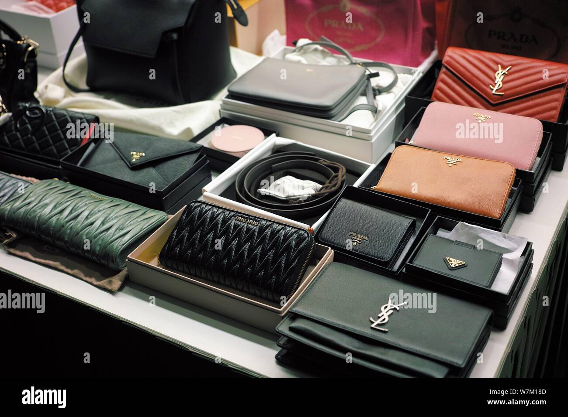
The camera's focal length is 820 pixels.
### how much behind the black gift box at (455, 212) is the white gift box at (330, 128)
Measure in cm.
22

### Tell me how far into the scene the tan leather zip wallet at (448, 180) sits, measured from the camera. Measure in cm.
117

### distance the white gift box at (330, 128) and the point at (120, 311)
Measure in cm.
47

### Let me know the depth of the point at (9, 128). Measure in cm.
138

